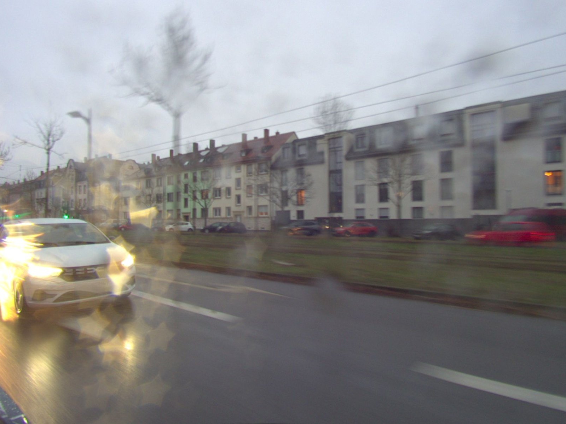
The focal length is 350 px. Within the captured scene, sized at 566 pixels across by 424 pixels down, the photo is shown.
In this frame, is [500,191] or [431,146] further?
[431,146]

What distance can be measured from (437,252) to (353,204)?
29.9 meters

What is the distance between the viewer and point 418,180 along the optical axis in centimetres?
3892

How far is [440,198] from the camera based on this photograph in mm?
37470

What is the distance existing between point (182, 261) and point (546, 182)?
34283 mm

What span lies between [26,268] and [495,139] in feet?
145

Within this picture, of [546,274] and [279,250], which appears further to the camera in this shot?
[279,250]

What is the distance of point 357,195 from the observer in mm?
43327

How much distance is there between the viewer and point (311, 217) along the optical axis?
46.7m

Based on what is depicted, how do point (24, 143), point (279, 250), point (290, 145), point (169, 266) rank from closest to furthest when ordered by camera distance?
point (169, 266) → point (279, 250) → point (24, 143) → point (290, 145)

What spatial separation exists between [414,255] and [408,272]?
4.95 meters

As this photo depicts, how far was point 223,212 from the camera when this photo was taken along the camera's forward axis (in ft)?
187

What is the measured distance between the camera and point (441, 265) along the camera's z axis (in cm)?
946

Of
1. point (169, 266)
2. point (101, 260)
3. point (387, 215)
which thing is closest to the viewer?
point (101, 260)

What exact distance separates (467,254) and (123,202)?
248ft

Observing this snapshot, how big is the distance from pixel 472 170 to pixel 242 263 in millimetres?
33458

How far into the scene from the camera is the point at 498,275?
766cm

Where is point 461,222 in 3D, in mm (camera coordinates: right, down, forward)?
(17897, 1055, 36158)

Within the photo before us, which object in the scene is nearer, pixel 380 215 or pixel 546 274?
pixel 546 274

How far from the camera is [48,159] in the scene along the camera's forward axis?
20.7 meters

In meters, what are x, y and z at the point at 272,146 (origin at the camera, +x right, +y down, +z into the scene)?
(-1.73, -9.89, 54.70)

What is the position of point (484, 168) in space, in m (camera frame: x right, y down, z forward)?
(19.58, -4.11, 35.20)

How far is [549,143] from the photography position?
3211 cm
